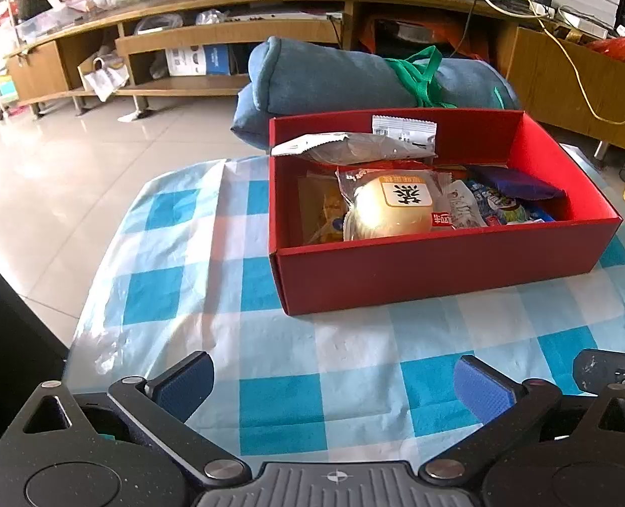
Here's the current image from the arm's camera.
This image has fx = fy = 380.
depth order the tabletop located at [177, 245] vs the floor located at [61, 174] - farther	the floor
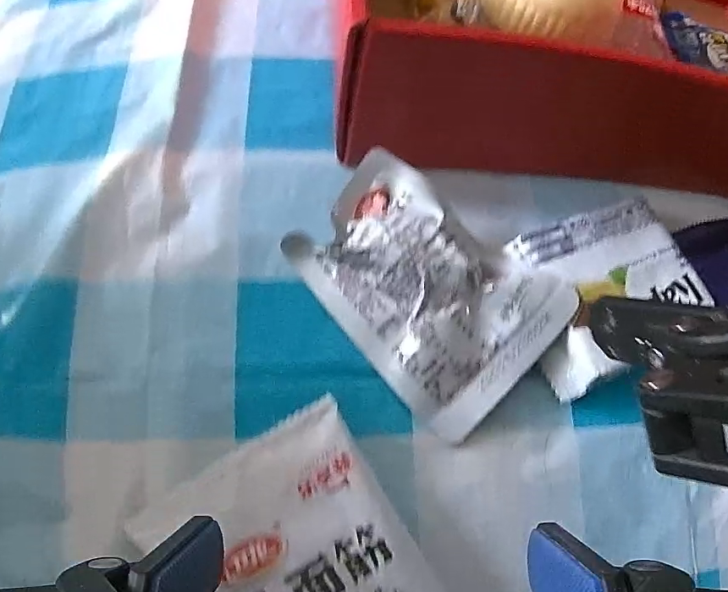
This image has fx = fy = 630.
depth order the white noodle-snack packet located at [331, 578] vs the crumpled silver packet located at [424, 290] - farther	the crumpled silver packet
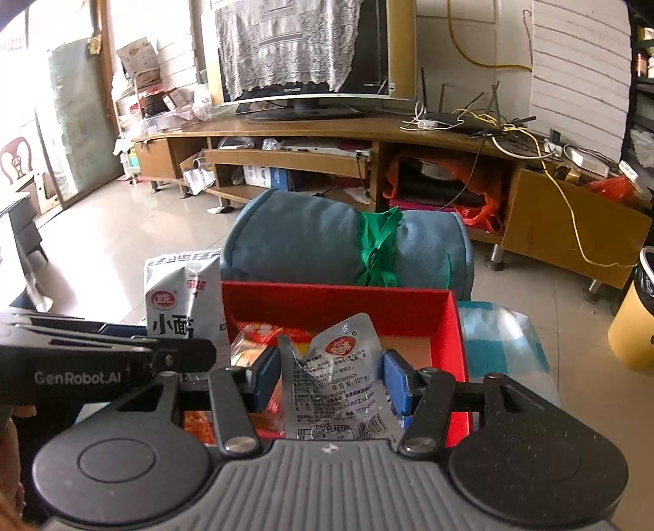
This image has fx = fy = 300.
depth order the crumpled silver snack packet located at [339, 376] vs the red box located at [339, 304] - farther	the red box
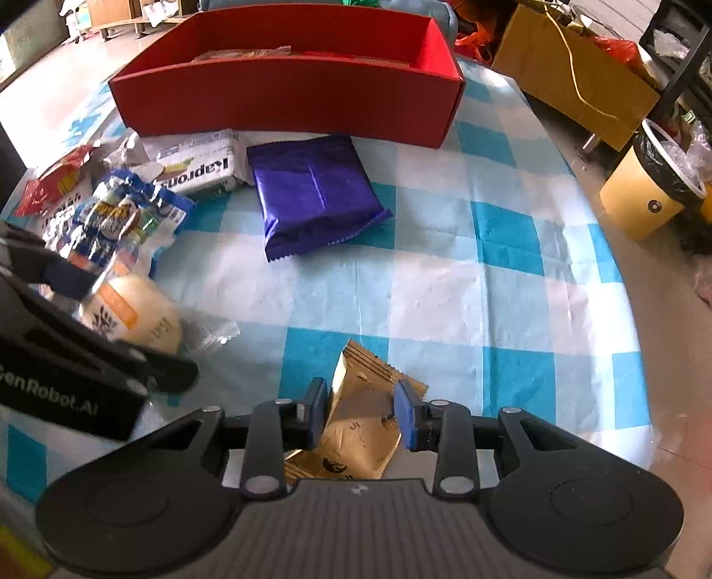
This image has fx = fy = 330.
depth order the gold snack packet located at [361, 423] vs the purple packet located at [312, 196] - farther	the purple packet
